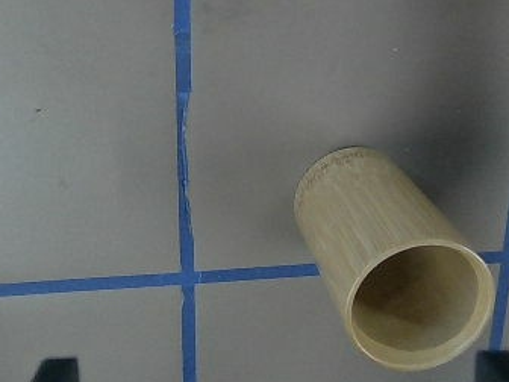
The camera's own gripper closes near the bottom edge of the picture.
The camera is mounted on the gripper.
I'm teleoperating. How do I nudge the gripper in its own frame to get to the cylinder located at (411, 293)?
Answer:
Right: 10.6 cm, down: 8.1 cm, forward: 27.2 cm
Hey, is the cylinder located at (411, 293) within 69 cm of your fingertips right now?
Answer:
Yes
